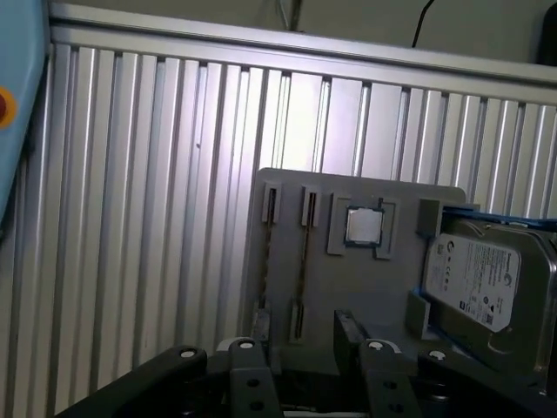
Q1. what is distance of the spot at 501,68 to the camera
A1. 33.4 cm

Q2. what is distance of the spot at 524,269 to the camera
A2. 21.3 cm

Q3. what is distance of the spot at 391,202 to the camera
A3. 32.4 cm

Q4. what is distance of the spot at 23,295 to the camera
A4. 33.2 cm

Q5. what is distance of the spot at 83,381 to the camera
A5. 34.0 cm

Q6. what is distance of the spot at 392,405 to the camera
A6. 7.8 cm

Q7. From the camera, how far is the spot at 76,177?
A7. 32.6 cm

